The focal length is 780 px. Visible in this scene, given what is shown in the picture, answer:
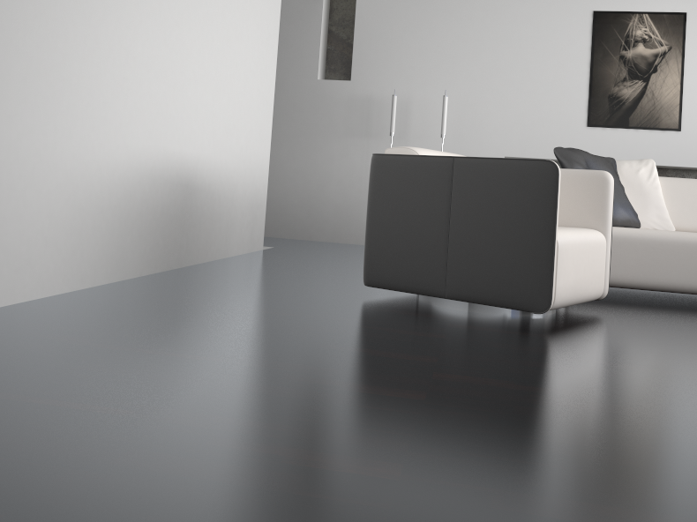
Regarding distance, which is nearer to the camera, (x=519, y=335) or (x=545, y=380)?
(x=545, y=380)

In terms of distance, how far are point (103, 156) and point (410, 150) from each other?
4.45 feet

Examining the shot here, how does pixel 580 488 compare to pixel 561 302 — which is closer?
pixel 580 488

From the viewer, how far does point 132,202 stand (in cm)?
355

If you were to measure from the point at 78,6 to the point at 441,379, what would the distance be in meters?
1.98

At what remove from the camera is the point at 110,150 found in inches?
129

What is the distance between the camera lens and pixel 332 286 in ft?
12.9

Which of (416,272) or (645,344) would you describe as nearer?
(645,344)

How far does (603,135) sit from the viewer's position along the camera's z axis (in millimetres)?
6606

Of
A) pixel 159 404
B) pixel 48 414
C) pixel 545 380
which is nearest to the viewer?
pixel 48 414

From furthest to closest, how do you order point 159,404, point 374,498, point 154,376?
point 154,376
point 159,404
point 374,498

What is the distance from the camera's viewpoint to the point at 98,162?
3193mm

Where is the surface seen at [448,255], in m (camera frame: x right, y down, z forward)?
(0.43, -0.03, 3.37)

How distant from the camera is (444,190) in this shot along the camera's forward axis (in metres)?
3.36

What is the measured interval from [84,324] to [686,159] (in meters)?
5.54

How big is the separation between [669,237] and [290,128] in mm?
3770

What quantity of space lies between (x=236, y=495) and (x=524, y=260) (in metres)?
2.14

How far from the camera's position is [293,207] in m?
7.13

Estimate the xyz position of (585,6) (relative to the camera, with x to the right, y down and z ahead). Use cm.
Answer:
(205, -219, 654)

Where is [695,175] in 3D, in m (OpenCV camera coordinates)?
(2.99, -0.74, 6.77)

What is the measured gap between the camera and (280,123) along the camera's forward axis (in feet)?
23.3

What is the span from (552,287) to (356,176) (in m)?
4.05

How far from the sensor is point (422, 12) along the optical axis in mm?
6790
